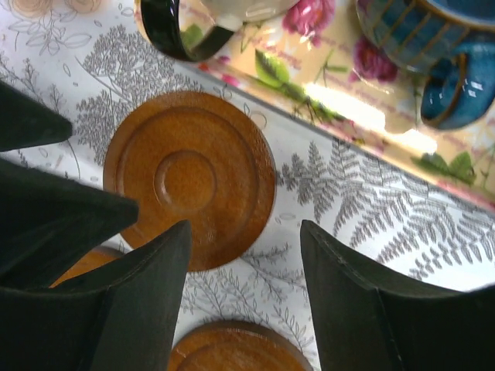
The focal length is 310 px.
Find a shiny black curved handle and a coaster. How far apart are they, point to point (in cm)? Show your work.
Shiny black curved handle: pixel (160, 13), depth ~ 10.7 cm
Coaster: pixel (186, 154), depth ~ 18.5 cm
Difference across the image ~ 4.2 cm
Depth difference = 18.5 - 10.7 = 7.8 cm
Straight-line distance = sqrt(difference across the image**2 + depth difference**2) = sqrt(4.2**2 + 7.8**2) = 8.9 cm
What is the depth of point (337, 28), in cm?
16.4
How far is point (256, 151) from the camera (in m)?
0.172
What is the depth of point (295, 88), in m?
0.173
